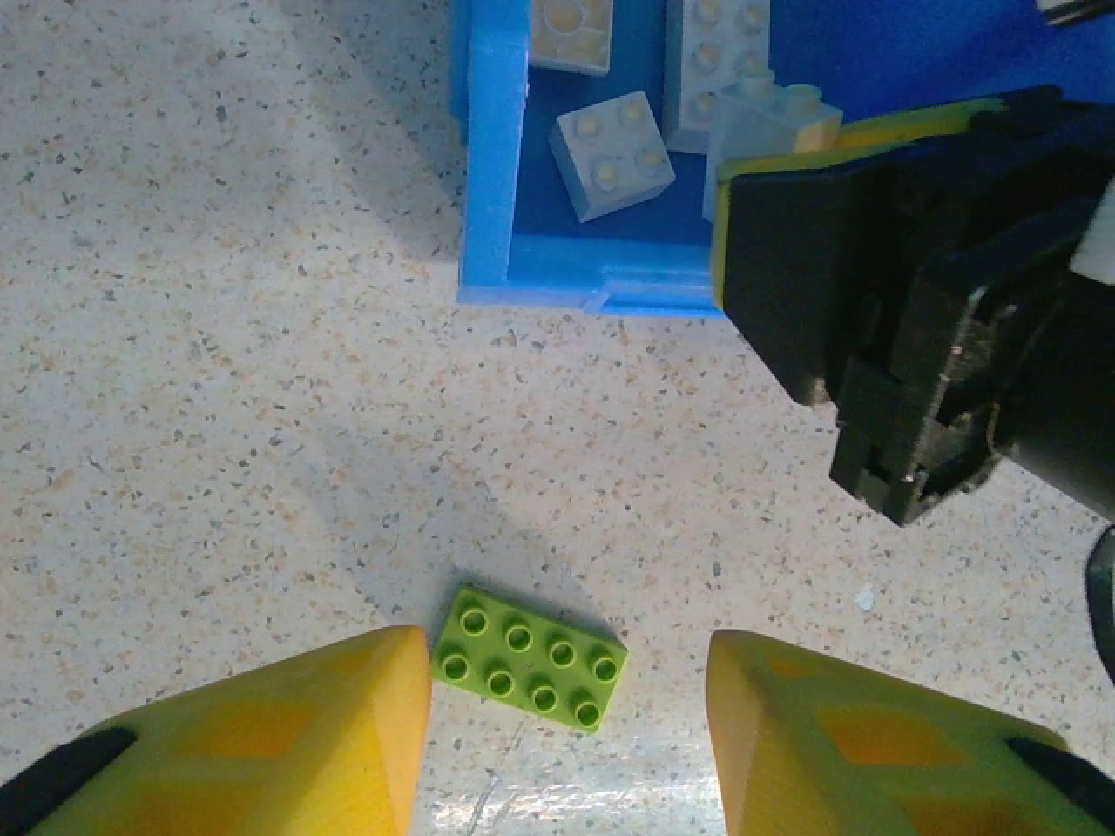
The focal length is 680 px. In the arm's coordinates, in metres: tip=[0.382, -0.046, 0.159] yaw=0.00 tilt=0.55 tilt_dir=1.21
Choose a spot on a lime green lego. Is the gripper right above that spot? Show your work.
Lime green lego: at (500, 652)
Where the gripper would land: (481, 530)
Error right in the picture ≈ 0.006 m
Error up in the picture ≈ -0.040 m
Picture right, in the arm's axes = (cos(yaw), sin(yaw)) = (cos(0.00), sin(0.00)) = (1.000, 0.000)
Picture up, in the arm's axes = (-sin(yaw), cos(yaw)) = (0.000, 1.000)
Move = error right * picture right + error up * picture up = 0.006 * (1.000, 0.000) + (-0.040) * (0.000, 1.000) = (0.006, -0.040) m
Target = tip + move = (0.382, -0.046) + (0.006, -0.040) = (0.388, -0.086) m
Length of the move = sqrt(0.006^2 + (-0.040)^2) = 0.040 m
Lined up (within 0.02 m)? 0.040 >= 0.02, so no
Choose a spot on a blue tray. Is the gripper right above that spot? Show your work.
Blue tray: at (892, 56)
Where the gripper would land: (481, 530)
Error right in the picture ≈ 0.125 m
Error up in the picture ≈ 0.152 m
Picture right, in the arm's axes = (cos(yaw), sin(yaw)) = (cos(0.00), sin(0.00)) = (1.000, 0.000)
Picture up, in the arm's axes = (-sin(yaw), cos(yaw)) = (0.000, 1.000)
Move = error right * picture right + error up * picture up = 0.125 * (1.000, 0.000) + 0.152 * (0.000, 1.000) = (0.125, 0.152) m
Target = tip + move = (0.382, -0.046) + (0.125, 0.152) = (0.507, 0.106) m
Length of the move = sqrt(0.125^2 + 0.152^2) = 0.197 m
Lined up (within 0.02 m)? 0.197 >= 0.02, so no
